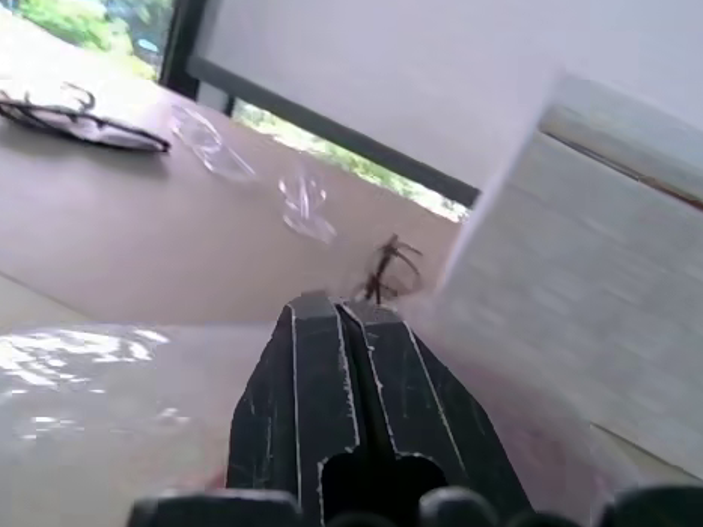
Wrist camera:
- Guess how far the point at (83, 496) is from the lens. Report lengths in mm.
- 203 mm
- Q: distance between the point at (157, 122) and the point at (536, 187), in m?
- 0.367 m
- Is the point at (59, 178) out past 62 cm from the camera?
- no
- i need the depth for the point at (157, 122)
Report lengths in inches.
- 21.0 in
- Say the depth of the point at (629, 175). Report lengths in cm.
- 28.6 cm
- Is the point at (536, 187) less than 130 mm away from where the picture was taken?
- no
